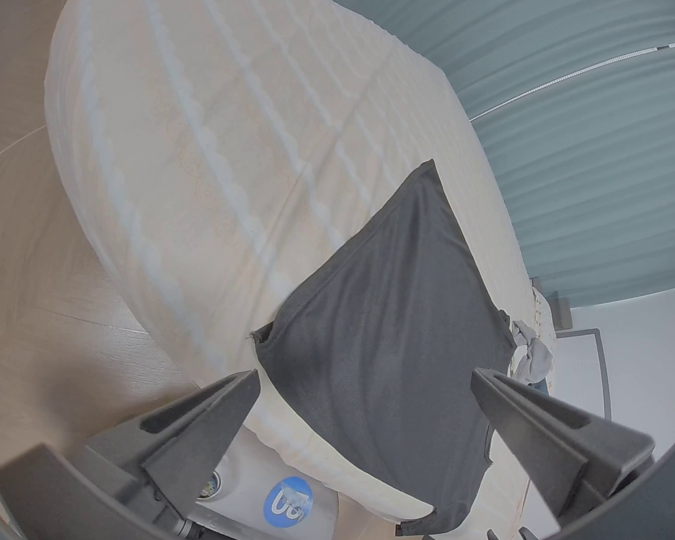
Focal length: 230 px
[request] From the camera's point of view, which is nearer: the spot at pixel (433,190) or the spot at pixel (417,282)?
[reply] The spot at pixel (417,282)
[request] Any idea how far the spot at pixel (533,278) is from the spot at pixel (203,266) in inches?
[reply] Around 86.4 in
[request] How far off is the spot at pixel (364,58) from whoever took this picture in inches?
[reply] Around 14.1 in
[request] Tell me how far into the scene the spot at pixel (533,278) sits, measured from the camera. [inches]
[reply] Around 60.2 in
